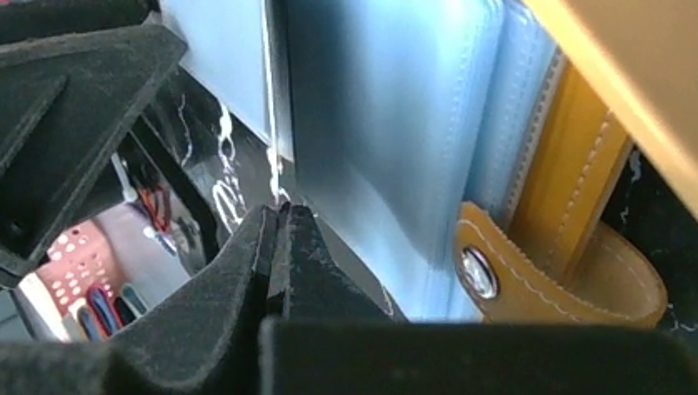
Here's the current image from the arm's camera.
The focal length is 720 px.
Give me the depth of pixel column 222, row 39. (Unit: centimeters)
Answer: Approximately 19.2 cm
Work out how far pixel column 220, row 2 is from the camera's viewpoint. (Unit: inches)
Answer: Approximately 7.2 in
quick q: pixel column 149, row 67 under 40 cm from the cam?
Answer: Yes
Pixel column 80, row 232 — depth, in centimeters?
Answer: Approximately 75.9 cm
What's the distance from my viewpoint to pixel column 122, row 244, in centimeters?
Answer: Approximately 69.3 cm
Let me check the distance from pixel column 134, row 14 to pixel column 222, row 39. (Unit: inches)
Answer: Approximately 3.4 in
